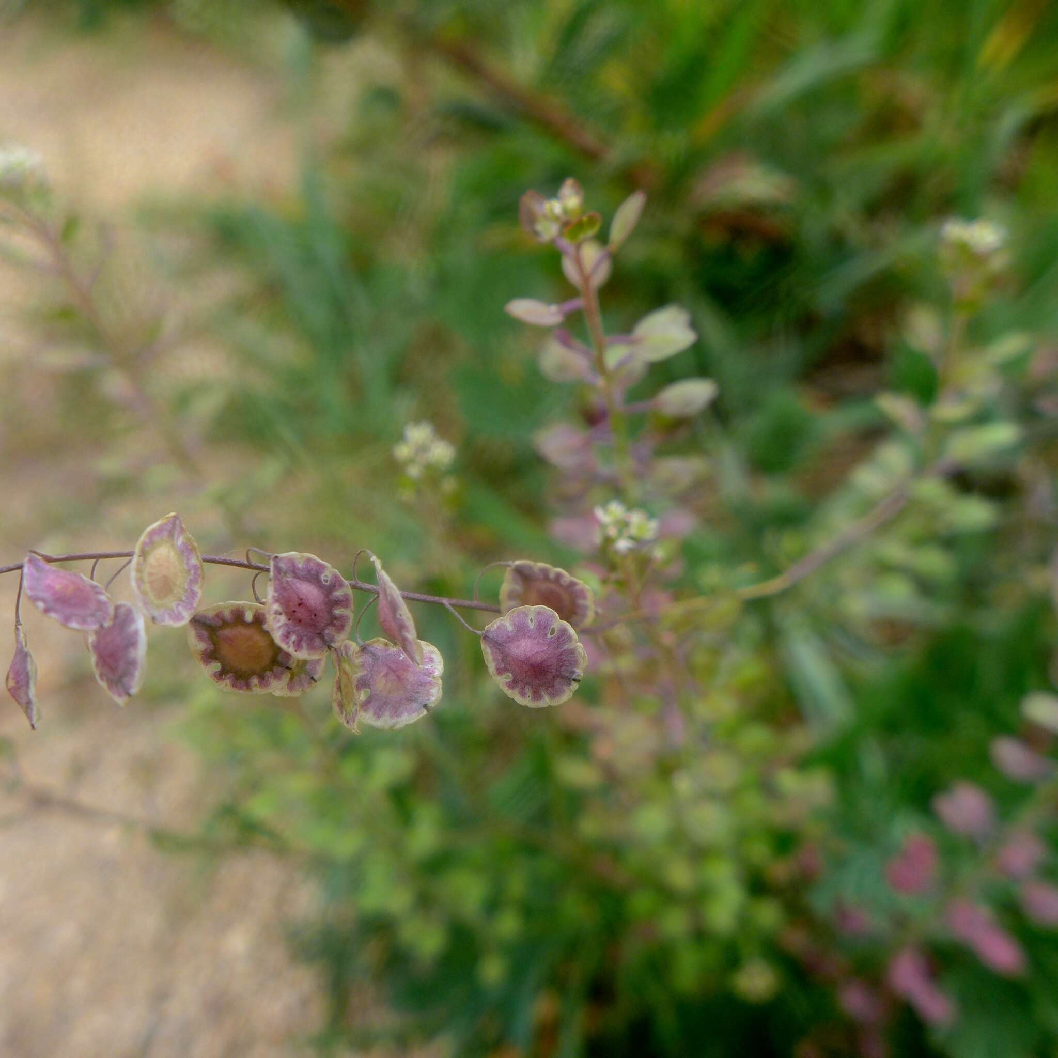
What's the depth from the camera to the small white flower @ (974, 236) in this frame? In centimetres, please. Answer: around 13.2 cm
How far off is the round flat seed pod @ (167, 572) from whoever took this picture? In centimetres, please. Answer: around 9.2 cm
